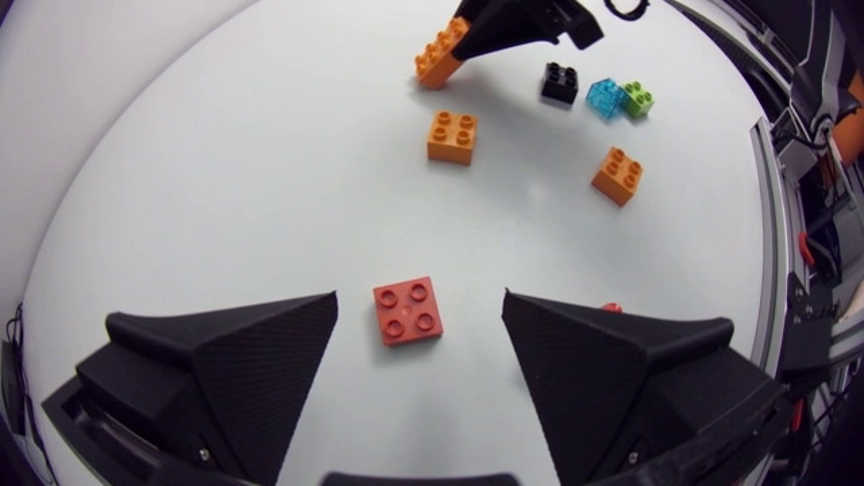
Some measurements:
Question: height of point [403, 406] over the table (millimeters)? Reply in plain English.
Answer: It's 0 millimetres up.

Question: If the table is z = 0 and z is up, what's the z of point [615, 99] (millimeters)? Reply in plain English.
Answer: Its height is 19 millimetres.

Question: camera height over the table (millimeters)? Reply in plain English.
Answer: The camera is at 177 millimetres.

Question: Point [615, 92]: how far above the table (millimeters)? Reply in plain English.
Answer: It's 19 millimetres up.

